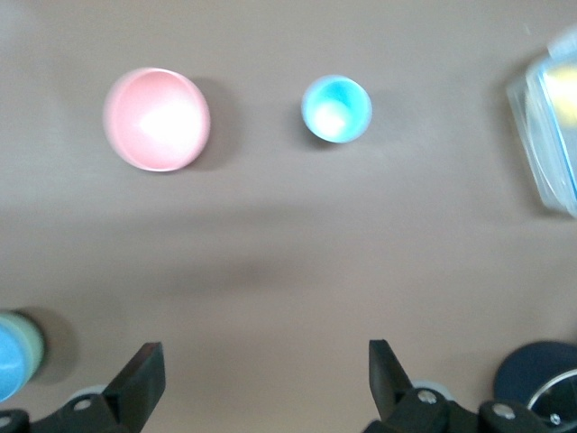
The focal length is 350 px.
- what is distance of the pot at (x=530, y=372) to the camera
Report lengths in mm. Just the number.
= 489
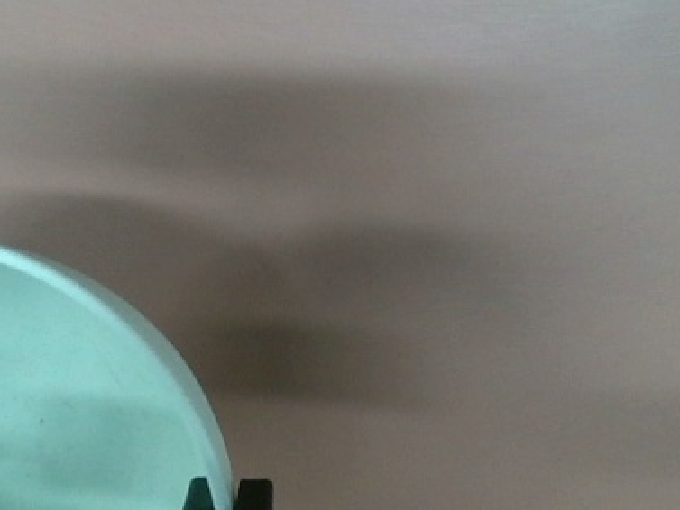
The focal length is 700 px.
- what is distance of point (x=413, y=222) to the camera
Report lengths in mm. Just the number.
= 228
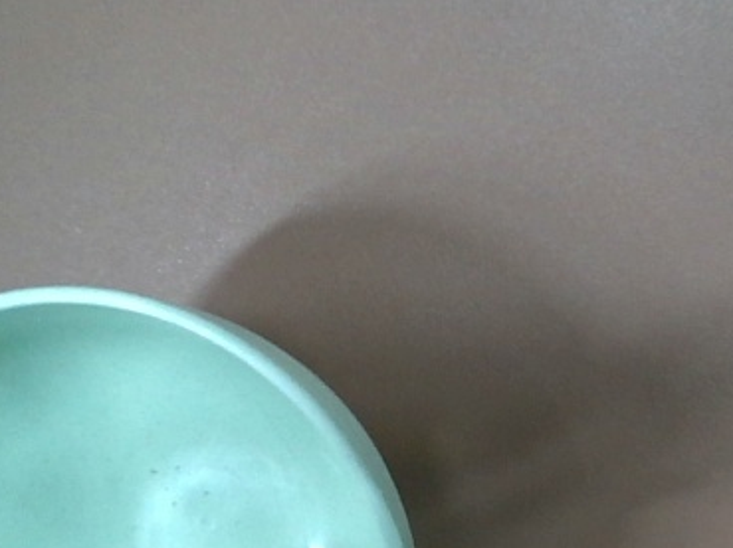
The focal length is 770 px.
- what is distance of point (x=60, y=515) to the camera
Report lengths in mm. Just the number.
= 190
